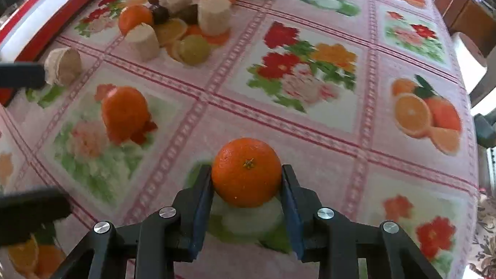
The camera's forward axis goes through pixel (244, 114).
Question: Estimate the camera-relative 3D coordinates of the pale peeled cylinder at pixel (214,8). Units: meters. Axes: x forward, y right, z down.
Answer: [0.169, -0.025, -0.087]

